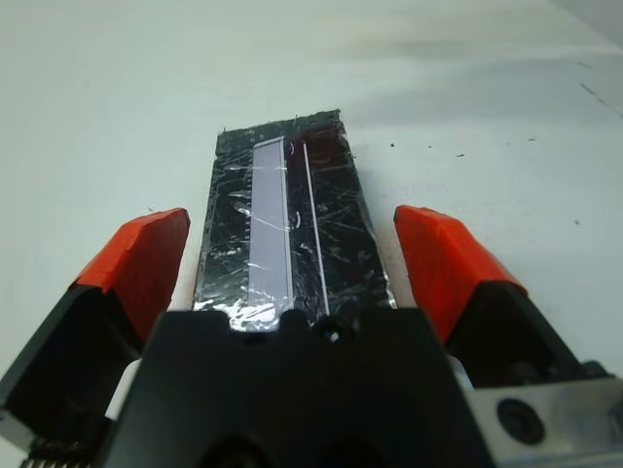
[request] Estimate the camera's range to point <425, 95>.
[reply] Around 6.2 in
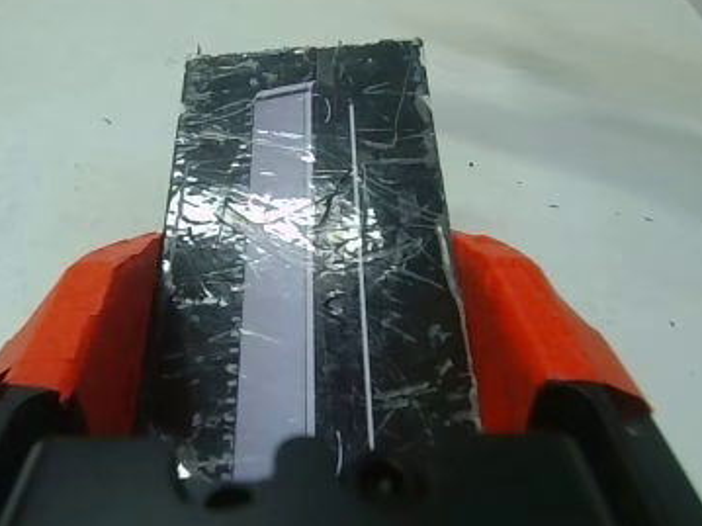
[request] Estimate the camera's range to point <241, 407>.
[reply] Around 3.9 in
